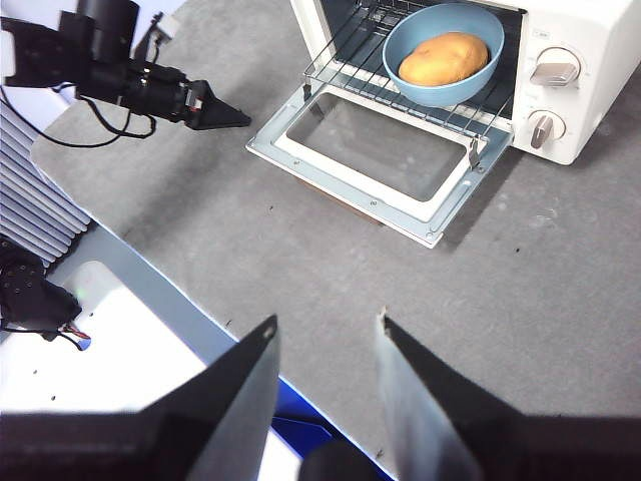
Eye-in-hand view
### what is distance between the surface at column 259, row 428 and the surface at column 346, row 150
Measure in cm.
53.1

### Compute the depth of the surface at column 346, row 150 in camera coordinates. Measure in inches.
24.0

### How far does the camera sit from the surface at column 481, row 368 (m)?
0.433

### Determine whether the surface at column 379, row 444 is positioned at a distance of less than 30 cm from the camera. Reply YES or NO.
NO

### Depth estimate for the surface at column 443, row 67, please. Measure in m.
0.448

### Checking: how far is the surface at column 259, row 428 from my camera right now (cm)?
10.7

